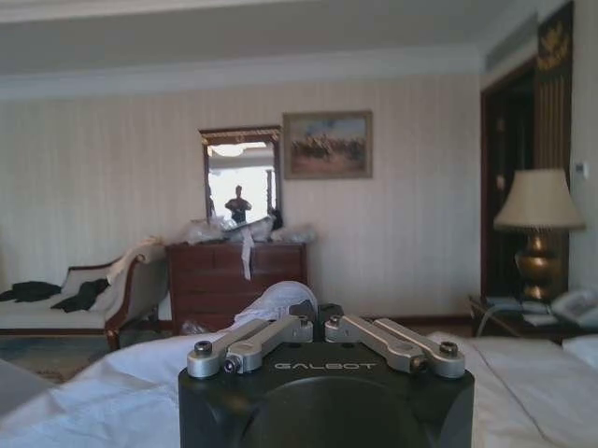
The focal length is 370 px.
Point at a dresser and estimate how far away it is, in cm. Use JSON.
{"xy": [237, 280], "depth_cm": 302.5}
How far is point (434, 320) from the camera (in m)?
3.411
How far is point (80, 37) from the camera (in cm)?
273.4
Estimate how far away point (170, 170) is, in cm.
350.3
